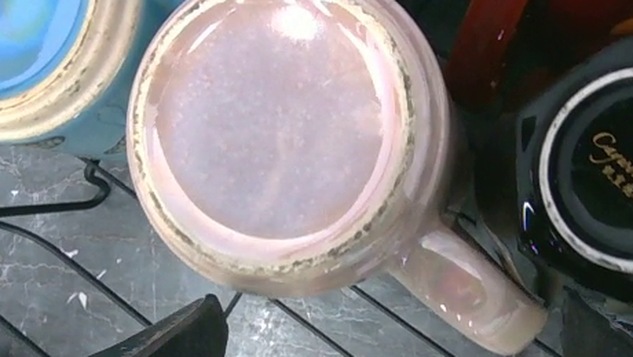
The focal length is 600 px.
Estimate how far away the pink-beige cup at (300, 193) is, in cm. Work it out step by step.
Physical span ≈ 7.7 cm
Endpoints: (173, 249), (456, 127)
Apparent span = sqrt((456 - 173)^2 + (249 - 127)^2) = 308 px
Distance from the camera = focal length * physical span / apparent span = 600 * 7.7 / 308 = 15.0 cm
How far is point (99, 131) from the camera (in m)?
0.174
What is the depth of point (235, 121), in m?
0.146
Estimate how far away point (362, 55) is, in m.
0.139
